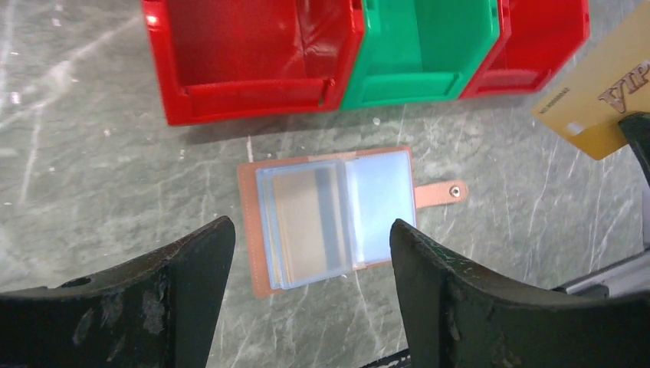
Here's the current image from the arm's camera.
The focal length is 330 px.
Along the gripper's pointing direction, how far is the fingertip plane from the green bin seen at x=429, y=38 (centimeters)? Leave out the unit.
21.4

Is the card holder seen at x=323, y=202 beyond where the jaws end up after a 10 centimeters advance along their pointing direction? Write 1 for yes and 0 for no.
0

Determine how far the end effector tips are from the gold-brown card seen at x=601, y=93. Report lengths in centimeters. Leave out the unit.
18.5

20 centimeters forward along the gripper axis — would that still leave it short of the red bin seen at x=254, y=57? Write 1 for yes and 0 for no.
0

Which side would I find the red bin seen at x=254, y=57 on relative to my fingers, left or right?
left

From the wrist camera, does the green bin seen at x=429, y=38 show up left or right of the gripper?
right

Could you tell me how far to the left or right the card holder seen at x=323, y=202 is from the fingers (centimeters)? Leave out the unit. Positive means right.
0.5

